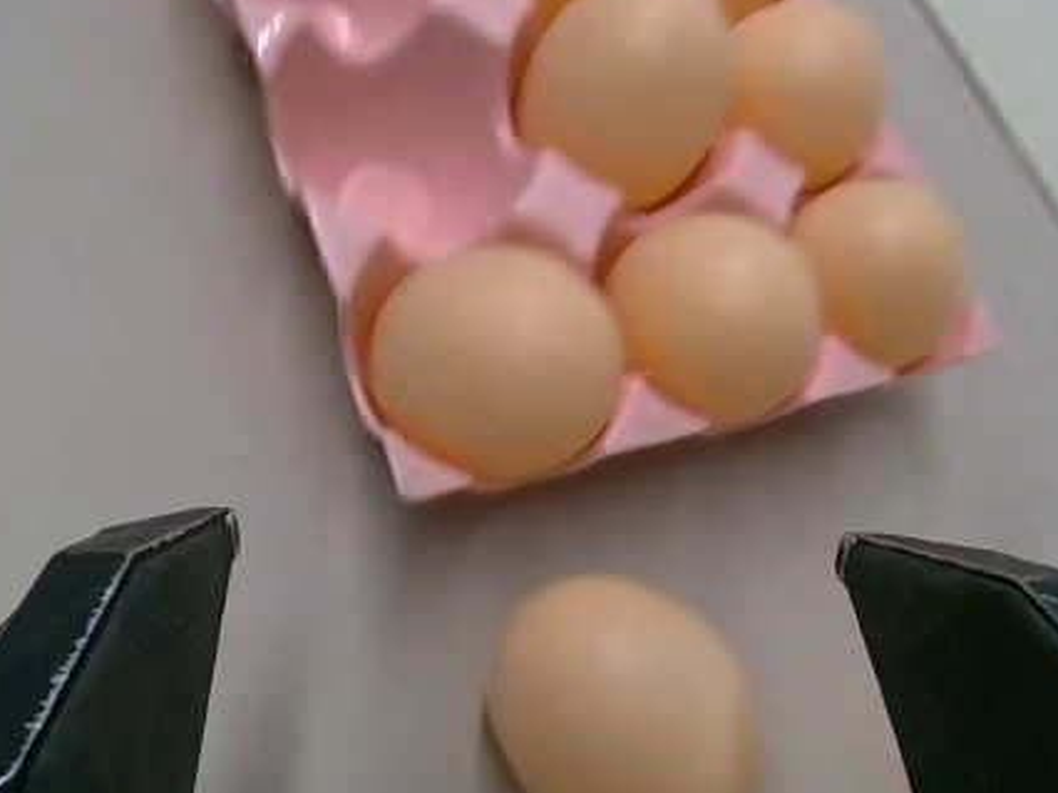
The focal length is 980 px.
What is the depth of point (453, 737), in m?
0.165
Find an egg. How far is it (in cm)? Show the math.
Location: (627, 73)
Edges: (549, 23), (719, 131)
Size in the image = √((719 − 549)² + (131 − 23)²) = 201 px
Physical size ≈ 4.0 cm
Depth = focal length × physical size / size in the image = 980 × 4.0 / 201 = 19.5 cm
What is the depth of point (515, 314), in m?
0.159
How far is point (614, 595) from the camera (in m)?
0.160
